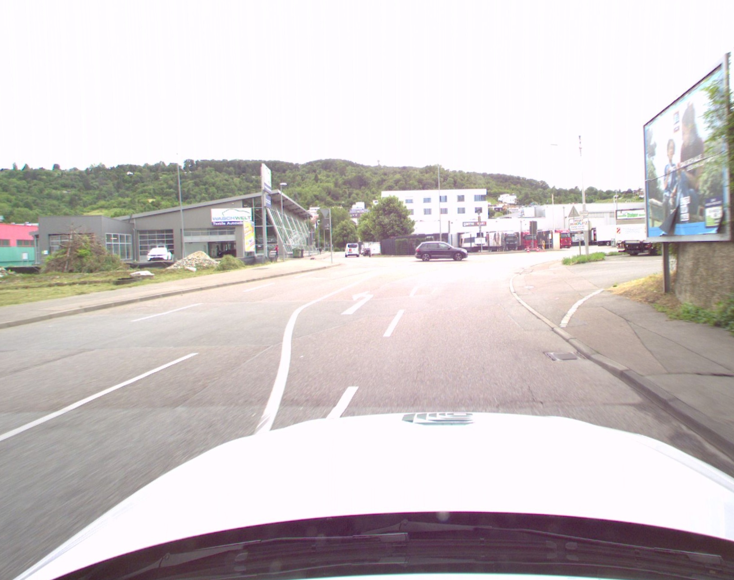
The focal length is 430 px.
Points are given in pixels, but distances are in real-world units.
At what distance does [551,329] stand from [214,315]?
24.6ft

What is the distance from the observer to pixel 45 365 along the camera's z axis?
271 inches

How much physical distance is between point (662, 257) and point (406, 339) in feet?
20.0

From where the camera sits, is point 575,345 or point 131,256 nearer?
point 575,345

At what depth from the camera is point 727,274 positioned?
19.6 ft

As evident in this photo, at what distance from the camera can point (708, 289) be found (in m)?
6.41

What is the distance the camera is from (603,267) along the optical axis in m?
20.9

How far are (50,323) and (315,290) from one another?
7303 mm

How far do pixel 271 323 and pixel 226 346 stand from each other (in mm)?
2127

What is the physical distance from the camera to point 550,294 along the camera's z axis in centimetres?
1216

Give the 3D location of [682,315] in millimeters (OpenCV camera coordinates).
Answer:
(5457, 463, 6854)

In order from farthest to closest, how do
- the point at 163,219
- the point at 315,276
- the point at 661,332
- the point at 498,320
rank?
1. the point at 163,219
2. the point at 315,276
3. the point at 498,320
4. the point at 661,332

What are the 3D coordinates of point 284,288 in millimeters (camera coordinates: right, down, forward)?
(-2989, -111, 17318)

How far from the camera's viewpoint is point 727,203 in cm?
571

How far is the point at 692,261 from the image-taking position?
717 cm

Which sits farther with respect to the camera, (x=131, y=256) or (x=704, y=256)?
(x=131, y=256)

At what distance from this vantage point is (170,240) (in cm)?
6217

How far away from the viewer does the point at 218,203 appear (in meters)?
61.1

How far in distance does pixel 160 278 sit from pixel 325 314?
15.9 meters

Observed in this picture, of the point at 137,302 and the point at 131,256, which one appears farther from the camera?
the point at 131,256

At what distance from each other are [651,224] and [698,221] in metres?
2.37

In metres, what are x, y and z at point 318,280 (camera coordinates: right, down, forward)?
(-2.10, -0.50, 20.75)

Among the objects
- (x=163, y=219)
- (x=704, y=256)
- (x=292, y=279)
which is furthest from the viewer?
(x=163, y=219)
